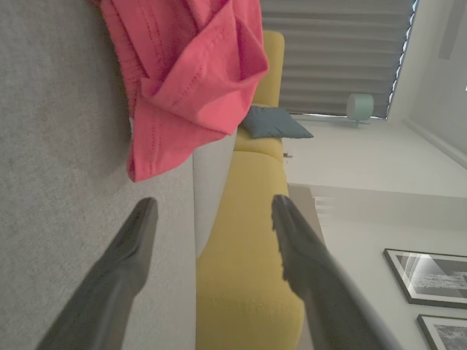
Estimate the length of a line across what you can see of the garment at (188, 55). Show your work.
Real size ~ 9.3 cm
Edge pixels: (120, 65), (263, 45)
Size in pixels = sqrt((263 - 120)**2 + (65 - 45)**2) = 144 px
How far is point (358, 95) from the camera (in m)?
3.148
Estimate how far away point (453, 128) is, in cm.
281.1
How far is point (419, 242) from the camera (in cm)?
198.3
